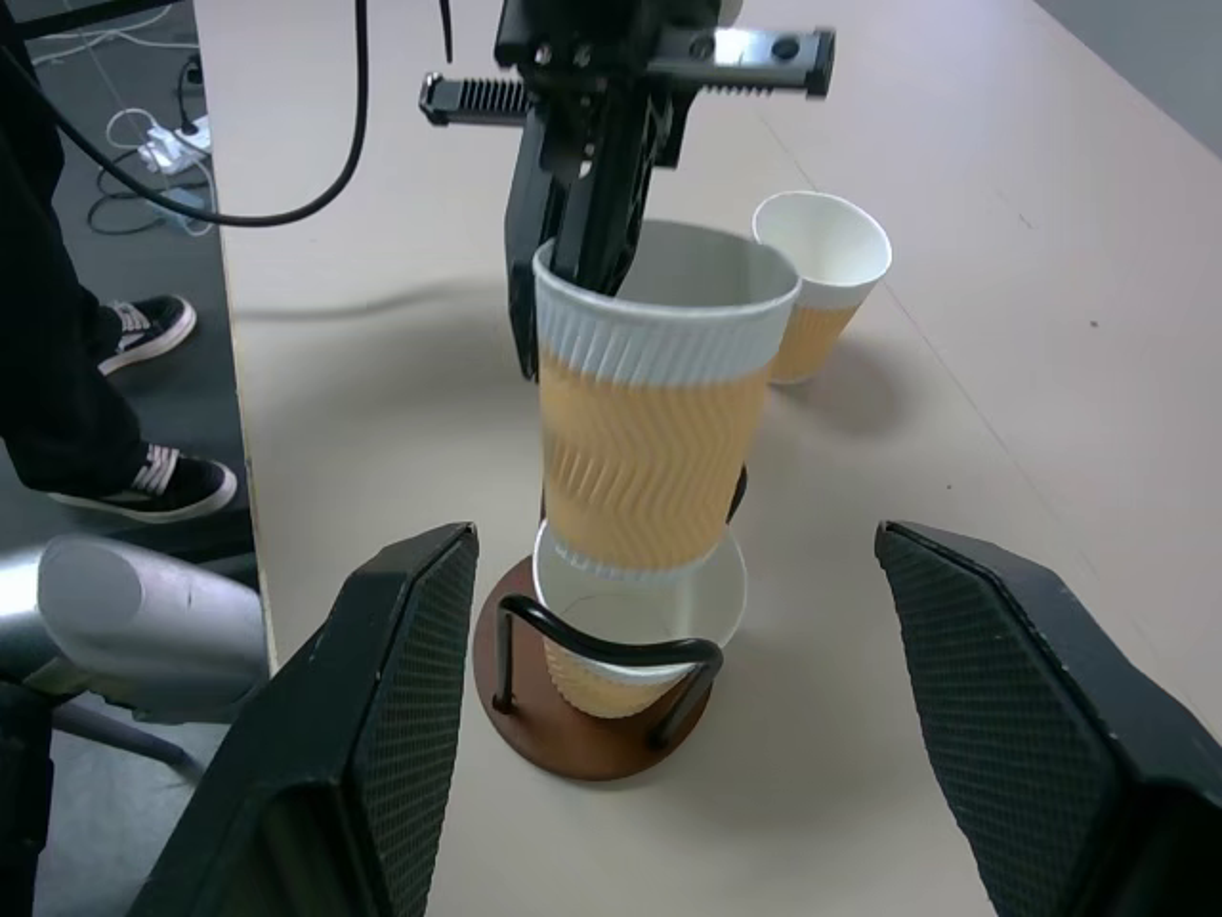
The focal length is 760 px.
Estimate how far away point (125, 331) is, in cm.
125.7
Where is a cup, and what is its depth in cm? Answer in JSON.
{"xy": [655, 371], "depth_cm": 17.1}
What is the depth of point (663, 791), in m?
0.30
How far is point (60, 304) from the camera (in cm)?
90.6
